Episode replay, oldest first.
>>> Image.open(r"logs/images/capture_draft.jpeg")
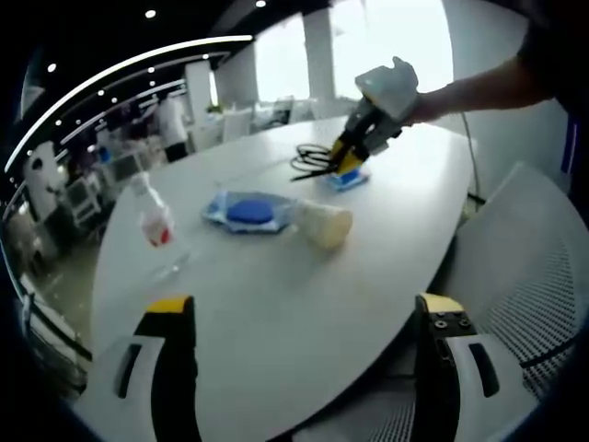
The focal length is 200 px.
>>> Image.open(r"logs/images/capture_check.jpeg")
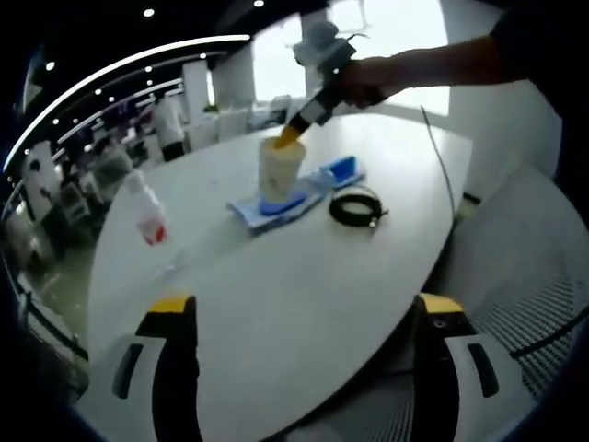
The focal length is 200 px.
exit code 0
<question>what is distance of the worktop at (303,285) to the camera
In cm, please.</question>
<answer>The worktop at (303,285) sits about 25.4 cm away.</answer>
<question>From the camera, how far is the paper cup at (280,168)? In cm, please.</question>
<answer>About 24.5 cm.</answer>
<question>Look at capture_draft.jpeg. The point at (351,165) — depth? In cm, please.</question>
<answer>The camera is 28.1 cm from the point at (351,165).</answer>
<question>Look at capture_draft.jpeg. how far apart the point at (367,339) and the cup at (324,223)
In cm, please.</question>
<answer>I'd say 16.8 cm.</answer>
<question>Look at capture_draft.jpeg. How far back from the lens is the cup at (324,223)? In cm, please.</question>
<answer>Depth: 28.0 cm.</answer>
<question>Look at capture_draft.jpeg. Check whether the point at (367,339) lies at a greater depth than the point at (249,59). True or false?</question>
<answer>false</answer>
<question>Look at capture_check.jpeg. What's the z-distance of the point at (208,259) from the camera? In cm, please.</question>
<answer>It's about 30.0 cm away.</answer>
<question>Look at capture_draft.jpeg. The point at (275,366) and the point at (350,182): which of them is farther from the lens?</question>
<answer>Probably the point at (350,182).</answer>
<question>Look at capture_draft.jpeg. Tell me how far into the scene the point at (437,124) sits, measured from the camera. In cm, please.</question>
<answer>It's about 168.4 cm away.</answer>
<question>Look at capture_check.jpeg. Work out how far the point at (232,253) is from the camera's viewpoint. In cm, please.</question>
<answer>Estimated at 31.0 cm.</answer>
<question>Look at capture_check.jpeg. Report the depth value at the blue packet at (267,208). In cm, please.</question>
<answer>Maybe 38.8 cm.</answer>
